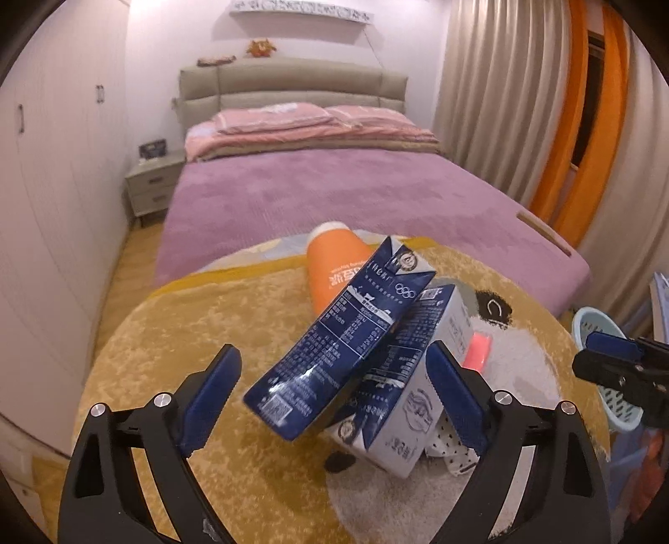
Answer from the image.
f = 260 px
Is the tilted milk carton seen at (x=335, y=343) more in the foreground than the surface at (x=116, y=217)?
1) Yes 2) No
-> 1) Yes
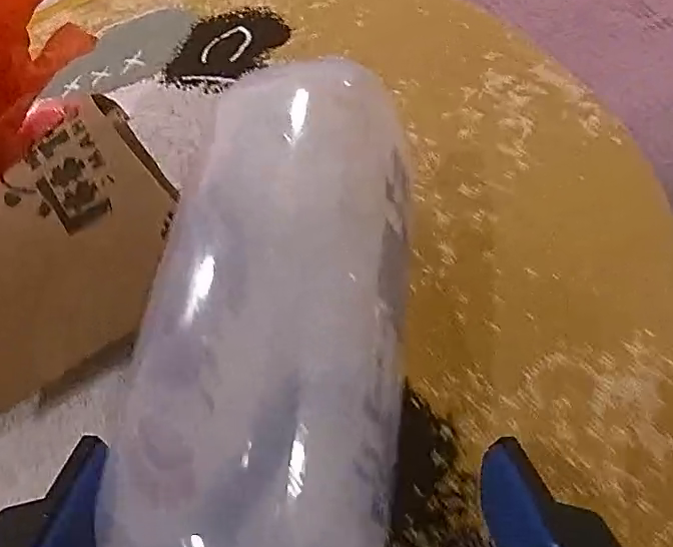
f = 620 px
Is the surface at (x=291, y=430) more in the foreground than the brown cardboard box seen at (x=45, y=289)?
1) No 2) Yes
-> 2) Yes
